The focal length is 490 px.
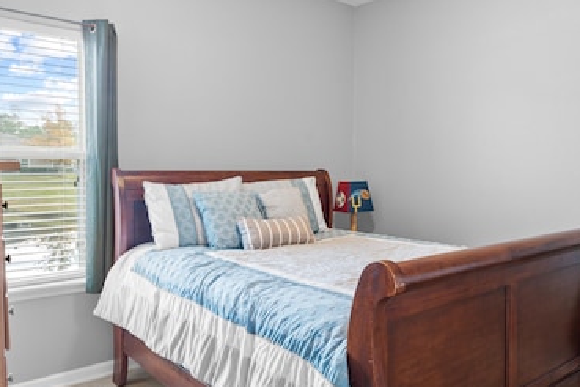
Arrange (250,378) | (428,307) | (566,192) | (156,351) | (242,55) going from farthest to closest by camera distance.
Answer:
(242,55)
(566,192)
(156,351)
(250,378)
(428,307)

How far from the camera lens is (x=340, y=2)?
4336 millimetres

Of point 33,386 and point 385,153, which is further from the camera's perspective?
point 385,153

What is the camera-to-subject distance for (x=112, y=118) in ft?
10.2

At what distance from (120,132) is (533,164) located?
8.84ft

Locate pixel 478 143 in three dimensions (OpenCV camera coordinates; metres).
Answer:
(1.37, -0.36, 3.43)

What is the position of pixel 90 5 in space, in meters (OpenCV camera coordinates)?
(-1.20, -1.15, 3.13)

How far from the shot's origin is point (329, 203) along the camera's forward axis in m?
4.01

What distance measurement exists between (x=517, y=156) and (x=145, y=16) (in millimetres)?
2648

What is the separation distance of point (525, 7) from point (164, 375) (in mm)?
3109

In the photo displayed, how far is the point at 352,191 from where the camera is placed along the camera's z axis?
13.1 feet

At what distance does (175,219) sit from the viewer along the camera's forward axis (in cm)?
297

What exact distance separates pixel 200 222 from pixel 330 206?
4.36 ft

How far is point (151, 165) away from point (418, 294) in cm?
239

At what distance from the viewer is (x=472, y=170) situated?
3.48 meters

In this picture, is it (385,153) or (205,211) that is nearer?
(205,211)

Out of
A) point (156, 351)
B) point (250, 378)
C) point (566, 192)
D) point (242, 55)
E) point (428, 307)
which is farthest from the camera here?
point (242, 55)

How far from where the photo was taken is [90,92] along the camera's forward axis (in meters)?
3.07

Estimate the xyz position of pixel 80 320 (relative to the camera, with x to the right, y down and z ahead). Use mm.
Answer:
(-1242, 760, 3170)

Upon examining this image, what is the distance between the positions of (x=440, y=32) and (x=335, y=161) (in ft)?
4.64

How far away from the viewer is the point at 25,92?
9.80 feet

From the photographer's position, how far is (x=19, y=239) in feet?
9.78

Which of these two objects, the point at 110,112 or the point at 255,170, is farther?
the point at 255,170
